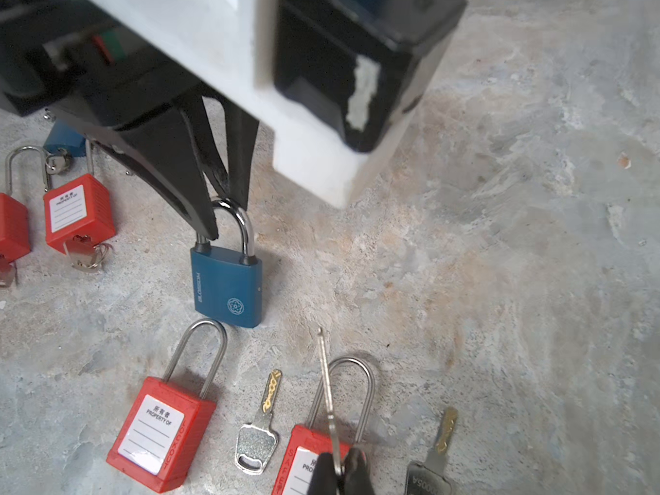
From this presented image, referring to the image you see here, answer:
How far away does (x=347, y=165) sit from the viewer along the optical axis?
83mm

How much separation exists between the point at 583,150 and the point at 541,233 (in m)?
0.066

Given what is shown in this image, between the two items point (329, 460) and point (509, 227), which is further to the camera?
point (509, 227)

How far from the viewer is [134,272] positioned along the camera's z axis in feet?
0.781

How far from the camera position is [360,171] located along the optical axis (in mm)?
84

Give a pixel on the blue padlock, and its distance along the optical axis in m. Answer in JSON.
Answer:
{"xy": [227, 286], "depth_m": 0.194}

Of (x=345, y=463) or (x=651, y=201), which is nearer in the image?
(x=345, y=463)

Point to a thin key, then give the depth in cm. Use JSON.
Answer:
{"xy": [326, 374], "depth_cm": 17.8}

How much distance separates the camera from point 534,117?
0.240 meters

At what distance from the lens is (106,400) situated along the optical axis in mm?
200

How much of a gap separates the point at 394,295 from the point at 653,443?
5.61 inches

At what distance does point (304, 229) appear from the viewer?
0.230 meters

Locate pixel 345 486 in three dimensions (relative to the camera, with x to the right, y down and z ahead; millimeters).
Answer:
(4, 54, 73)

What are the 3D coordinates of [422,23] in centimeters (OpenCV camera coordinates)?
(1.8, -4.0, 6.7)

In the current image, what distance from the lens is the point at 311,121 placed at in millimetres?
82

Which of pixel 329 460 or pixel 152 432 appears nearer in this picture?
pixel 329 460

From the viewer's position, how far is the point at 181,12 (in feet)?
0.277

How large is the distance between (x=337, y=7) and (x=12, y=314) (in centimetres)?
30.5

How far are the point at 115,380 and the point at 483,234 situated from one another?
251 mm
